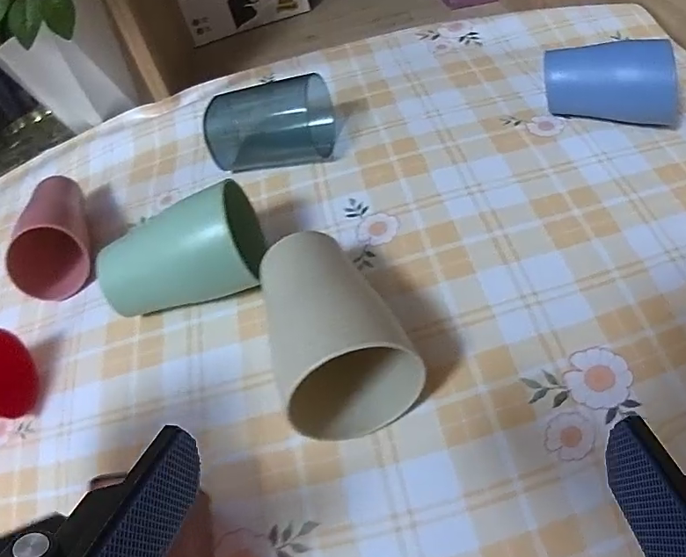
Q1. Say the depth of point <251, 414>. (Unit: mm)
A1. Relative to the camera, point <251, 414> sits at a depth of 308 mm.

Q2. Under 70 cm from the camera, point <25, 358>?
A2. Yes

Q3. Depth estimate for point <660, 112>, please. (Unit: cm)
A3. The estimated depth of point <660, 112> from the camera is 35.6 cm.

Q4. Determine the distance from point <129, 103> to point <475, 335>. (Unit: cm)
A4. Straight-line distance, point <129, 103> to point <475, 335>: 48.1 cm.

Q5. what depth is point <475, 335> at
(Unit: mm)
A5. From the viewpoint of this photo, point <475, 335> is 306 mm away.

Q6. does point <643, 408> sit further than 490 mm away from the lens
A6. No

